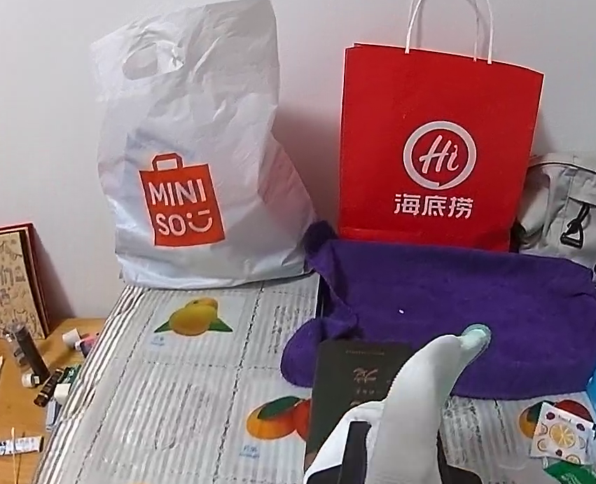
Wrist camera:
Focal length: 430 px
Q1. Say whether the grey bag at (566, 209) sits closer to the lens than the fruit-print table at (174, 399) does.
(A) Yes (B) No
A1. B

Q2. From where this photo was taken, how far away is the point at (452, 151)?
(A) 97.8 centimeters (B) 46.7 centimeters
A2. B

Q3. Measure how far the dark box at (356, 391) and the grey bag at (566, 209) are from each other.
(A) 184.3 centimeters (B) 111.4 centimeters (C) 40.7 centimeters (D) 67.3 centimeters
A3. C

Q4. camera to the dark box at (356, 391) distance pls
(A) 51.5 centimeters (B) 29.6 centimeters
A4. B

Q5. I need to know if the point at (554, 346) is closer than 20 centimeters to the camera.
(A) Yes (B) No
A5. B

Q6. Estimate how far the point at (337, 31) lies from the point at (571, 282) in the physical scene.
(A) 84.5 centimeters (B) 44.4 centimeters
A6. B

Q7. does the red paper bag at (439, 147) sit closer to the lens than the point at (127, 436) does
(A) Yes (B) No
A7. B

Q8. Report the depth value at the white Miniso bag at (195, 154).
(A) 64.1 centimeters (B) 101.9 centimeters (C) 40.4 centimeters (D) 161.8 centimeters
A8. C

